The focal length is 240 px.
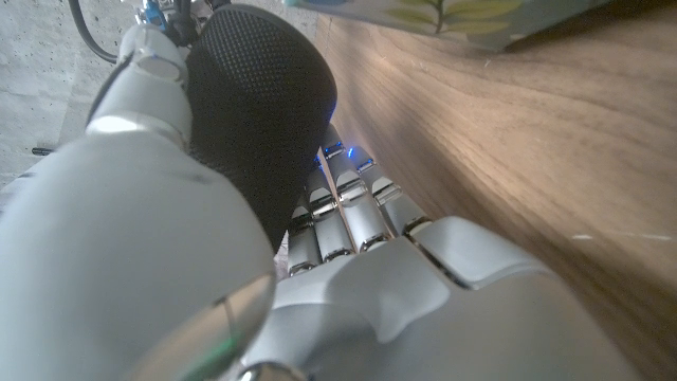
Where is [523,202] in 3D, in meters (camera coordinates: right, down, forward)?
(0.088, 0.003, 0.110)

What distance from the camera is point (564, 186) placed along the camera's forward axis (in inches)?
3.74

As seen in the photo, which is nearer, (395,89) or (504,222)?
(504,222)

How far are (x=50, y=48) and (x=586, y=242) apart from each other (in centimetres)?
105.2

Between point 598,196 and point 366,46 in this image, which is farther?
point 366,46

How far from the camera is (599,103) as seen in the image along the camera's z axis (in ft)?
0.28

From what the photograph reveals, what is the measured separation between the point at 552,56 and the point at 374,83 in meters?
0.20

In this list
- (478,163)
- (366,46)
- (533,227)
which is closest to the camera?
(533,227)

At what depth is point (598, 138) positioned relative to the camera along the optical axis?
0.09 meters

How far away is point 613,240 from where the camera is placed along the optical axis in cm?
8.1

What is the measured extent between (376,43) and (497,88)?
0.20m

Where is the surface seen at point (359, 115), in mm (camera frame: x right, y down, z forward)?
(36, -103, 332)

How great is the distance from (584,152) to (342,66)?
1.356ft

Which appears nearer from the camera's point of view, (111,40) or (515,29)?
(515,29)

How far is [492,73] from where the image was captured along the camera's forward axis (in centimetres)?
13.0

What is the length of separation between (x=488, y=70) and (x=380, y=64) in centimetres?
16.4

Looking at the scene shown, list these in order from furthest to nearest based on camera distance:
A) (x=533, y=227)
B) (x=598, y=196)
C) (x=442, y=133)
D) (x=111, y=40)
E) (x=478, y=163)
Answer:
1. (x=111, y=40)
2. (x=442, y=133)
3. (x=478, y=163)
4. (x=533, y=227)
5. (x=598, y=196)

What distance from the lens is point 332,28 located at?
1.764ft

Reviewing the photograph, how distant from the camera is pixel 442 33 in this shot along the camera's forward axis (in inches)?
4.06

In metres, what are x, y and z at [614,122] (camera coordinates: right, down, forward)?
(0.097, -0.023, 0.082)

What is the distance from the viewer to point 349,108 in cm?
37.5

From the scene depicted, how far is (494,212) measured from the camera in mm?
124

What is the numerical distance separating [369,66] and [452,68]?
0.542 ft
